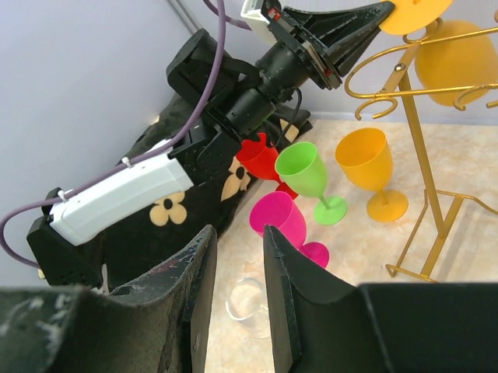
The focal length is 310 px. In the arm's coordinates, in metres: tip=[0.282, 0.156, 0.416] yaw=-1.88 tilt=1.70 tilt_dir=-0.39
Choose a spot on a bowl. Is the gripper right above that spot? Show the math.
Bowl: pixel (459, 58)
Spot straight below the gripper: below the image
Offset right in the image ≈ 0.183 m
Offset up in the image ≈ 0.192 m
Image right, in the arm's axes = (cos(yaw), sin(yaw)) = (cos(-1.88), sin(-1.88)) = (-0.304, -0.953)
Image up, in the arm's axes = (-sin(yaw), cos(yaw)) = (0.953, -0.304)
Move = offset right × image right + offset up × image up = 0.183 × (-0.304, -0.953) + 0.192 × (0.953, -0.304) = (0.127, -0.233) m
Goal = tip + move = (0.282, 0.156) + (0.127, -0.233) = (0.409, -0.077) m
Distance to move = √(0.127² + (-0.233)²) = 0.265 m
Lined up (within 0.02 m)? 0.265 ≥ 0.02, so no
